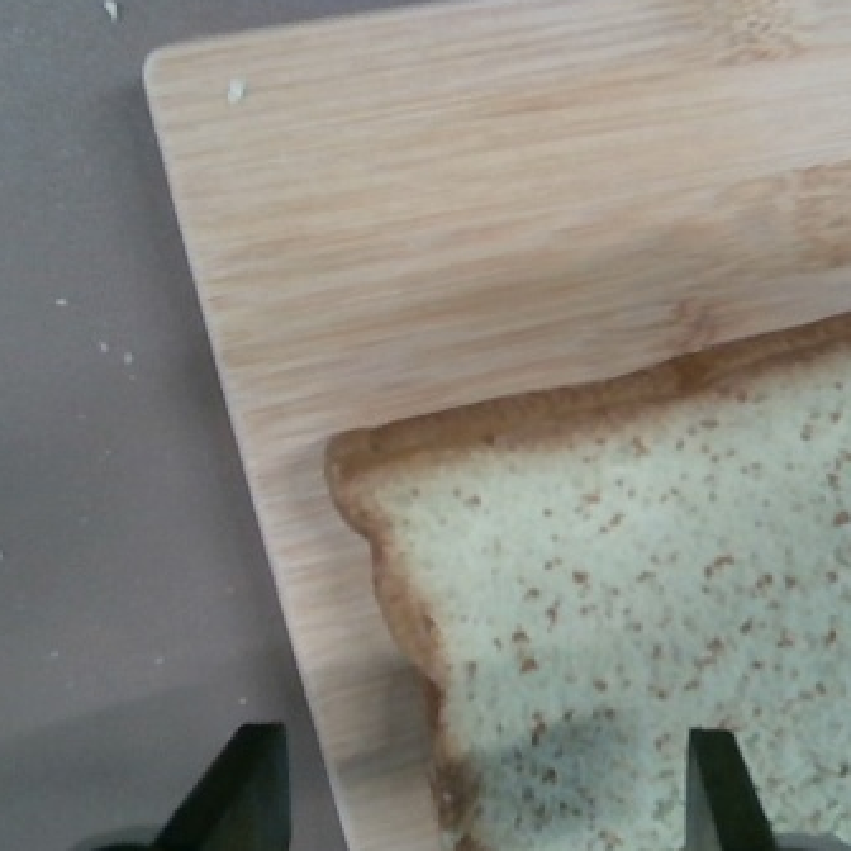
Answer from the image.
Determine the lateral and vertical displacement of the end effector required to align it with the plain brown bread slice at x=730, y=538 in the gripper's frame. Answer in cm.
right 4.0 cm, then up 3.8 cm

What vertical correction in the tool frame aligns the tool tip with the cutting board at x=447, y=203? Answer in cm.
up 9.5 cm

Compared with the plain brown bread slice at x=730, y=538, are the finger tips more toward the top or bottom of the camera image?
bottom

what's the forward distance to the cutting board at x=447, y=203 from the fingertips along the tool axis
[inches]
0.4 in

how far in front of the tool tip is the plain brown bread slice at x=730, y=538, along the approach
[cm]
0.8 cm

